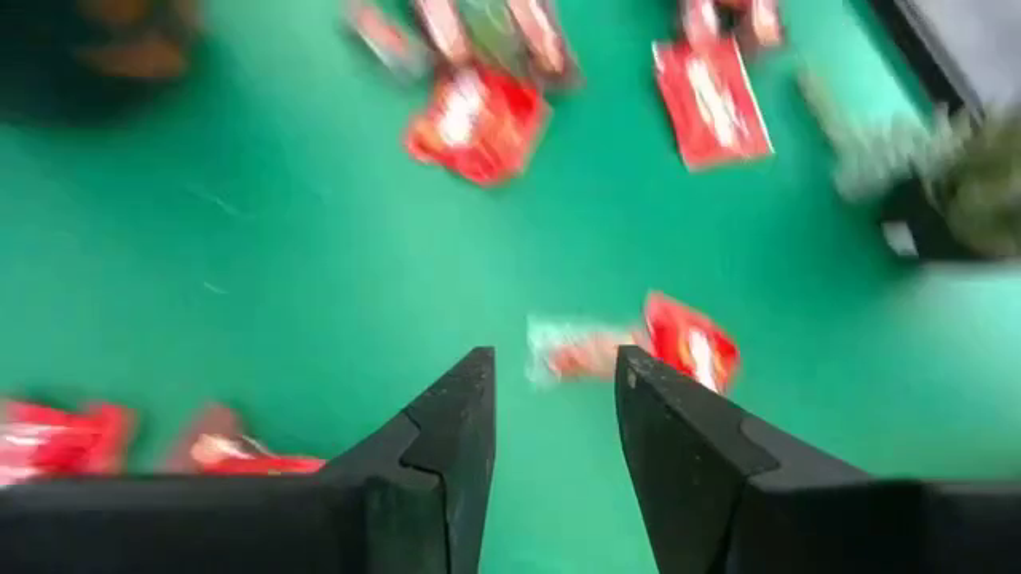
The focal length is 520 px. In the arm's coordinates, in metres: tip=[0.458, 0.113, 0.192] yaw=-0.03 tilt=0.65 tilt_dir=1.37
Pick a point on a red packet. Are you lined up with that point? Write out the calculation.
Red packet: pixel (688, 338)
Going straight down, the gripper lands at: (482, 411)
Offset right in the picture: about 0.123 m
Offset up in the picture: about 0.043 m
Picture right, in the arm's axes = (cos(yaw), sin(yaw)) = (cos(-0.03), sin(-0.03)) = (1.000, -0.030)
Picture up, in the arm's axes = (-sin(yaw), cos(yaw)) = (0.030, 1.000)
Move = offset right * picture right + offset up * picture up = 0.123 * (1.000, -0.030) + 0.043 * (0.030, 1.000) = (0.124, 0.039) m
New position = tip + move = (0.458, 0.113) + (0.124, 0.039) = (0.582, 0.152) m
Length of the move = sqrt(0.124^2 + 0.039^2) = 0.130 m
Lined up (within 0.02 m)? 0.130 >= 0.02, so no
